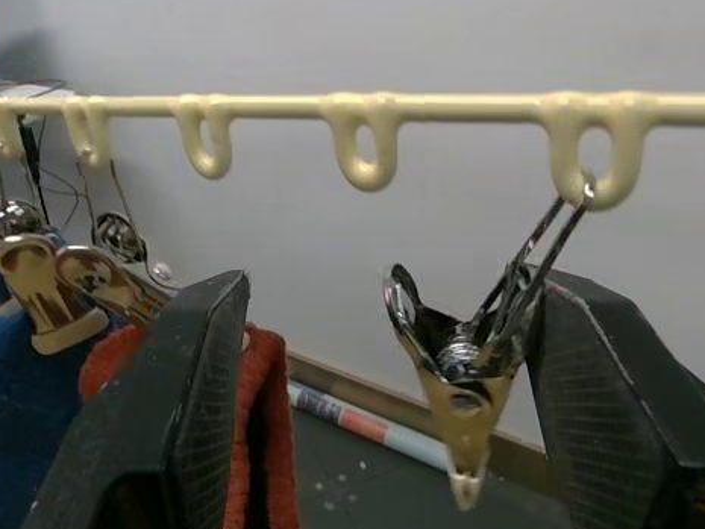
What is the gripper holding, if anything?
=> Nothing is clearly gripped; its jaws are open
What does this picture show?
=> A robot gripper's dark jaws are open around a metal clip hanging from a cream-coloured rail with loops, with blue and rust red fabric hanging to the left.
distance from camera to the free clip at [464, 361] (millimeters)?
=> That's 98 mm.
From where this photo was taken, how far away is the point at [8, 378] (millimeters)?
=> About 161 mm from the camera.
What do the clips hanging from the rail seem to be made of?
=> Shiny metal
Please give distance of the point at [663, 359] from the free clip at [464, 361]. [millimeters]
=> Just about 32 mm.
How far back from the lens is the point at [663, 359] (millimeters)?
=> Estimated at 73 mm.
